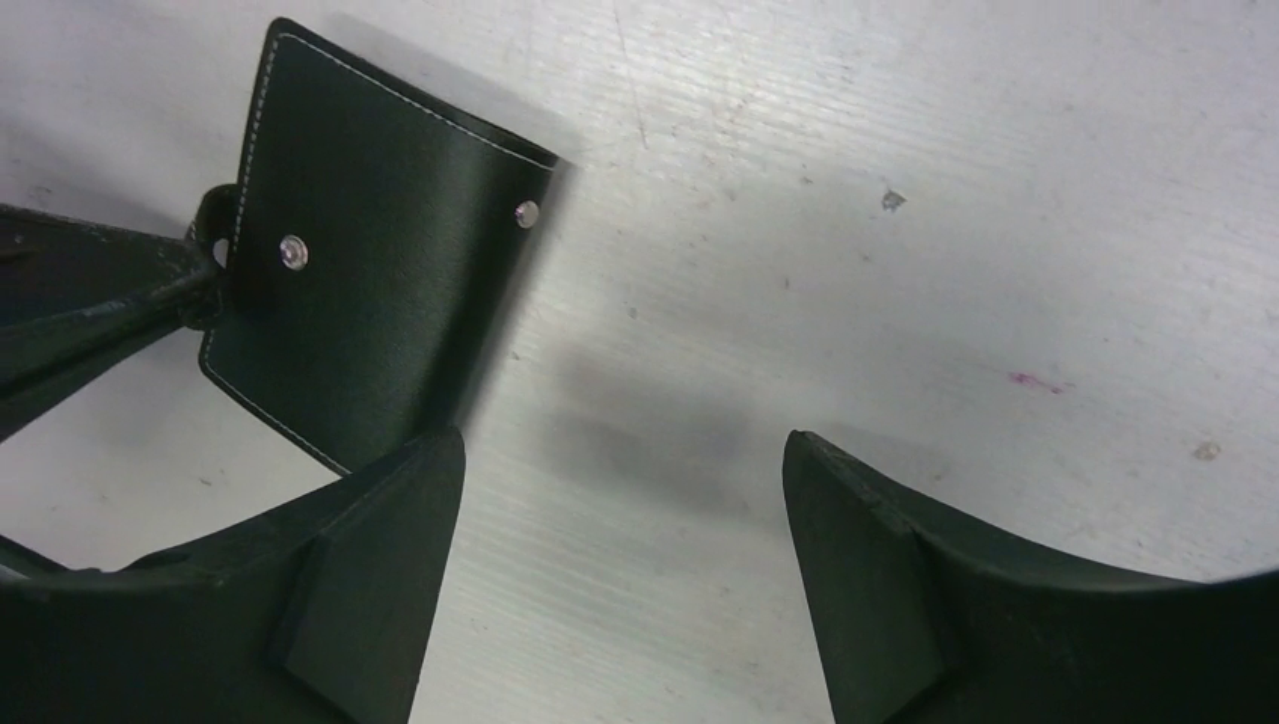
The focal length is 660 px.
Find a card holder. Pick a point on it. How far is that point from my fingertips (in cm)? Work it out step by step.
Where the fingertips would meet: at (621, 441), depth ~ 14.9 cm
Card holder: at (392, 189), depth ~ 15.8 cm
Ahead = object depth - fingertip depth = 15.8 - 14.9 = 0.9 cm
Right of the fingertips ~ -5.6 cm
Down from the fingertips ~ -6.0 cm
Straight-line distance = sqrt(ahead**2 + right**2 + down**2) = sqrt(0.9**2 + (-5.6)**2 + (-6.0)**2) = 8.3 cm
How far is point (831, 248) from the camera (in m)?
0.16
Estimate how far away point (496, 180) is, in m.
0.15
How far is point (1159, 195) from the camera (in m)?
0.14
